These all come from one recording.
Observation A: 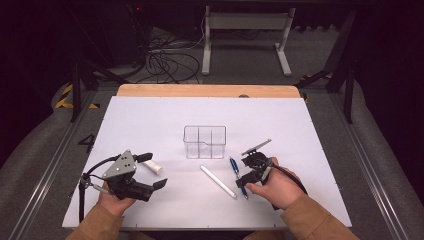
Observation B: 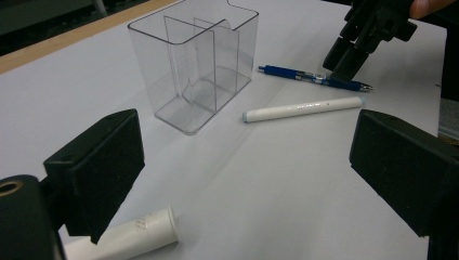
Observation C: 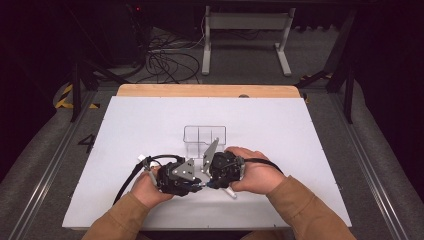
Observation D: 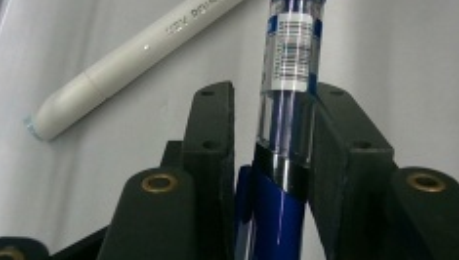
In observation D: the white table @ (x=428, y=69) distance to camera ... 16.0 centimetres
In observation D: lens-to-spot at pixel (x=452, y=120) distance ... 15.3 centimetres
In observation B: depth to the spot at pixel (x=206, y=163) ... 22.2 centimetres
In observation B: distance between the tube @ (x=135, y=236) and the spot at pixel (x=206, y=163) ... 8.8 centimetres
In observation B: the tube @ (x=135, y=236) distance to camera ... 15.5 centimetres
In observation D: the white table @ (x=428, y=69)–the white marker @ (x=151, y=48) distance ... 10.5 centimetres
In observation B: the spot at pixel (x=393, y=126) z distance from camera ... 7.4 centimetres
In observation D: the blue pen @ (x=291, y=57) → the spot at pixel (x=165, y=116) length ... 9.0 centimetres
